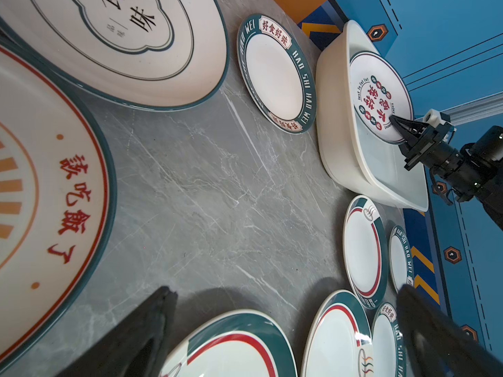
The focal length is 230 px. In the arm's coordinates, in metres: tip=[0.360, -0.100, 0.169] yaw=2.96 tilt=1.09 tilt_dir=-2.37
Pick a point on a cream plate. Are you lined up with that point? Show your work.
Cream plate: at (240, 346)
Spot straight below the gripper: (143, 278)
Error right in the image ≈ 0.103 m
Error up in the image ≈ -0.067 m
Image right, in the arm's axes = (cos(yaw), sin(yaw)) = (cos(2.96), sin(2.96)) = (-0.984, 0.181)
Image up, in the arm's axes = (-sin(yaw), cos(yaw)) = (-0.181, -0.984)
Move = error right · image right + error up · image up = 0.103 · (-0.984, 0.181) + (-0.067) · (-0.181, -0.984) = (-0.089, 0.085) m
New position = tip + move = (0.360, -0.100) + (-0.089, 0.085) = (0.271, -0.015) m
Distance to move = √((-0.089)² + 0.085²) = 0.123 m
Lined up (within 0.02 m)? 0.123 ≥ 0.02, so no
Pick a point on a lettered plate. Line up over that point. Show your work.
Lettered plate: at (126, 28)
Spot straight below the gripper: (143, 278)
Error right in the image ≈ -0.055 m
Error up in the image ≈ 0.205 m
Image right, in the arm's axes = (cos(yaw), sin(yaw)) = (cos(2.96), sin(2.96)) = (-0.984, 0.181)
Image up, in the arm's axes = (-sin(yaw), cos(yaw)) = (-0.181, -0.984)
Move = error right · image right + error up · image up = -0.055 · (-0.984, 0.181) + 0.205 · (-0.181, -0.984) = (0.017, -0.212) m
New position = tip + move = (0.360, -0.100) + (0.017, -0.212) = (0.377, -0.312) m
Distance to move = √(0.017² + (-0.212)²) = 0.213 m
Lined up to begin with (within 0.02 m)? 0.213 ≥ 0.02, so no
